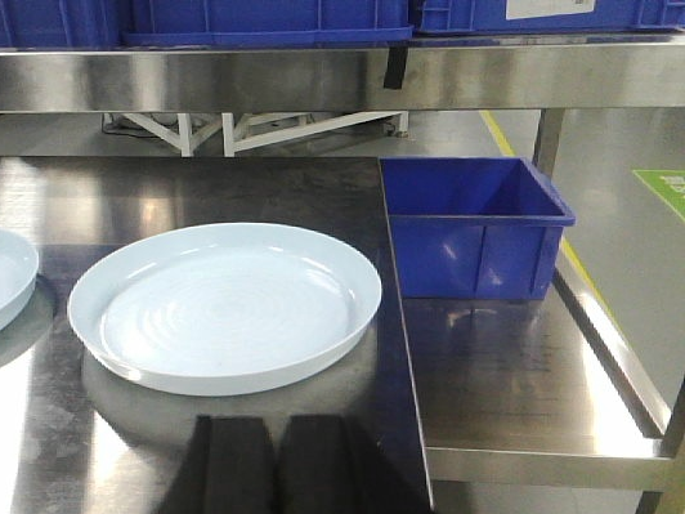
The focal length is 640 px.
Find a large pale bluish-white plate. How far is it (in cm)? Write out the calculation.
Pixel: (219, 308)
Endpoints: (68, 309), (376, 309)
Size in pixels = 376 − 68 = 308 px
True size ≈ 17.7 cm
Depth = focal length × true size / size in pixels = 640 × 17.7 / 308 = 36.8 cm
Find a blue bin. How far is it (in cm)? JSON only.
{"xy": [477, 224], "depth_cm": 110.8}
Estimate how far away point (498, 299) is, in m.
1.19
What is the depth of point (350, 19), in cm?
77.3
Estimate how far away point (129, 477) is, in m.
0.28
